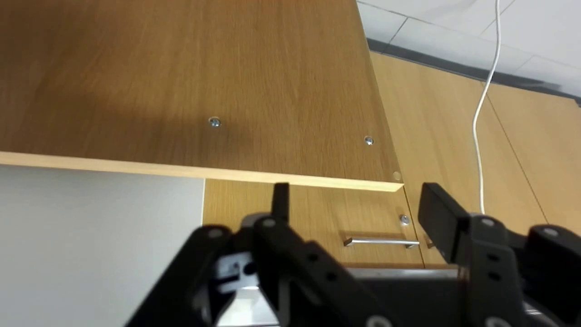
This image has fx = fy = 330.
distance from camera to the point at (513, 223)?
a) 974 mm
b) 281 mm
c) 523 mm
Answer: a)
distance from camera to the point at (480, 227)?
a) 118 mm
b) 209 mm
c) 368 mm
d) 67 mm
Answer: a)
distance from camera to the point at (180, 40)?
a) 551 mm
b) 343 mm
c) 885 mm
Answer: b)
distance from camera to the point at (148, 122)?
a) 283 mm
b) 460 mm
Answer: a)
